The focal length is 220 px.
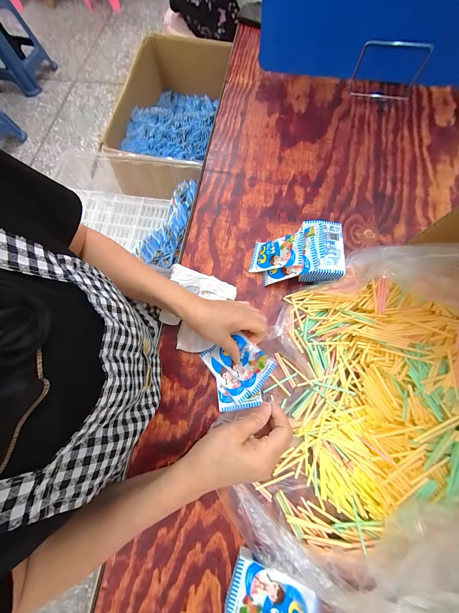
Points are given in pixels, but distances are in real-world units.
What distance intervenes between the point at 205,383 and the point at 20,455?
0.803 ft

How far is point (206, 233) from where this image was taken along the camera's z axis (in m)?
0.455

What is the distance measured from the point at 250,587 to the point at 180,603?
9.8cm

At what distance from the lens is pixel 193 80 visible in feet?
2.840

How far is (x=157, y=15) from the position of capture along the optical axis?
165.7 centimetres

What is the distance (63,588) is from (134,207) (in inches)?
32.68

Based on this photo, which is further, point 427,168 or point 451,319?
point 427,168

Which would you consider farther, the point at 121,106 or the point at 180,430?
the point at 121,106

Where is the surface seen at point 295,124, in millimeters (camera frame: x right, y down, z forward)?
(162, -444, 537)

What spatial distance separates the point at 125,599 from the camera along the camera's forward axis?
11.60 inches

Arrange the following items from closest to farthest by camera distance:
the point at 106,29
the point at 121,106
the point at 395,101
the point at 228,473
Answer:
1. the point at 228,473
2. the point at 395,101
3. the point at 121,106
4. the point at 106,29

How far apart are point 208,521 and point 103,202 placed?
2.896 ft

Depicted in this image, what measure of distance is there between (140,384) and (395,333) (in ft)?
1.179

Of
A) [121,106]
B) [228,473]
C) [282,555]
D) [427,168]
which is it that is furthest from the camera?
[121,106]

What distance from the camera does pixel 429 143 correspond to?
51.0cm

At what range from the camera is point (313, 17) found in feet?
1.515

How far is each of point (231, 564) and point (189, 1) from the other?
1.479 m

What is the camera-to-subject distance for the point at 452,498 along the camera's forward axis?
0.257 meters

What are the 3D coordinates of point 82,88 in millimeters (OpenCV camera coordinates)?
(-1002, -1484, 1496)

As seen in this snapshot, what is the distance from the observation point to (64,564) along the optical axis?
226mm

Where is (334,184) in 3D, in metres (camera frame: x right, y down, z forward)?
(0.230, -0.268, 0.483)

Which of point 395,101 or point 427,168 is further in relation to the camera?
point 395,101

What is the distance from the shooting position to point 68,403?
16.4 cm
